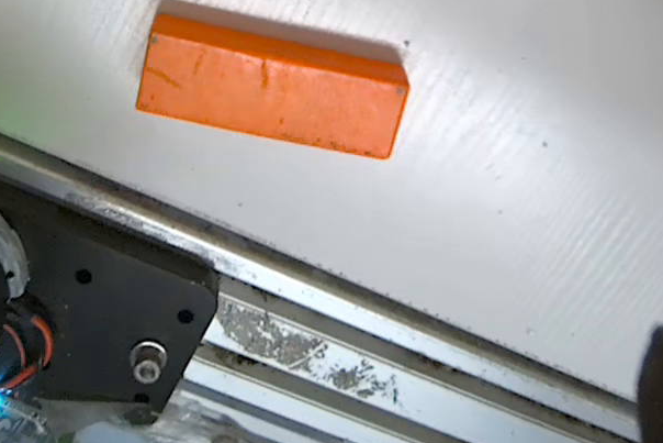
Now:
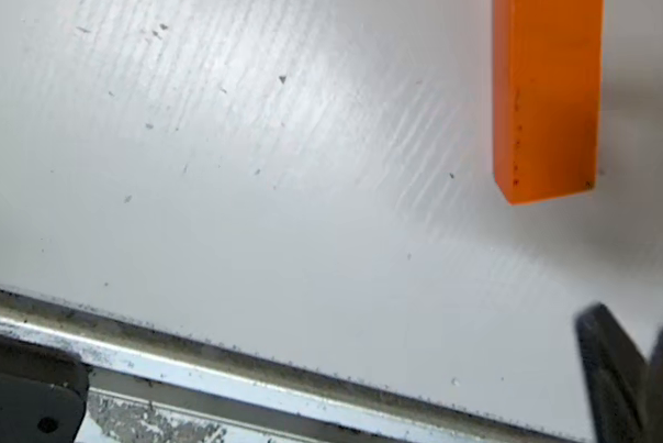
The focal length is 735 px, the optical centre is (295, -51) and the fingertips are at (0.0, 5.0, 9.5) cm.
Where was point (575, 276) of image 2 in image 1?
[649, 252]
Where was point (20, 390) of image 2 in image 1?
[166, 283]
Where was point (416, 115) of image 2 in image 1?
[518, 86]
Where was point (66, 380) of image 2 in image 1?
[203, 280]
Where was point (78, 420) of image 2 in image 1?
[210, 317]
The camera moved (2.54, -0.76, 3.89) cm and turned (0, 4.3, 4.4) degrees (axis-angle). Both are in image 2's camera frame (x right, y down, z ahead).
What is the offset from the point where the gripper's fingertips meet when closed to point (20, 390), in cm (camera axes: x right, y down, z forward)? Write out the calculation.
Same point in image 1: (166, 283)
Lens distortion: small
Corrected for the turn = (166, 283) rotated by (0, -4.3, -4.4) degrees = (135, 299)
Parallax in x = 135 - 20 = 115 px
Pixels from centre = 135 - 295 = -160 px
Depth = (focal length * move right - pixels from centre * move ahead) / parallax = (735 * 2.54 - (-160) * 3.89) / 115 = (1866.9 - (-622.4)) / 115 = 2489.3 / 115 = 21.6 cm
Right of the camera ≈ -8.1 cm
Down from the camera ≈ 12.1 cm
Offset = (right, down, depth) - fingertips = (-8.1, 12.1, 21.6) - (0.0, 5.0, 9.5) = (-8.1, 7.1, 12.1) cm
If I closed now, would that point be between the fingertips? no
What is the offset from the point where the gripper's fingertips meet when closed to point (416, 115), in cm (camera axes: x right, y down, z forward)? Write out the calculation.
Same point in image 1: (518, 86)
Lens distortion: small
Corrected for the turn = (518, 86) rotated by (0, -4.3, -4.4) degrees = (469, 68)
Parallax in x = 469 - 416 = 53 px
Pixels from centre = 469 - 295 = 174 px
Depth = (focal length * move right - pixels from centre * move ahead) / parallax = (735 * 2.54 - 174 * 3.89) / 53 = (1866.9 - 676.86) / 53 = 1190.04 / 53 = 22.5 cm
Right of the camera ≈ 3.7 cm
Down from the camera ≈ 4.8 cm
Offset = (right, down, depth) - fingertips = (3.7, 4.8, 22.5) - (0.0, 5.0, 9.5) = (3.7, -0.2, 13.0) cm
If I closed now, would that point be between the fingertips? no
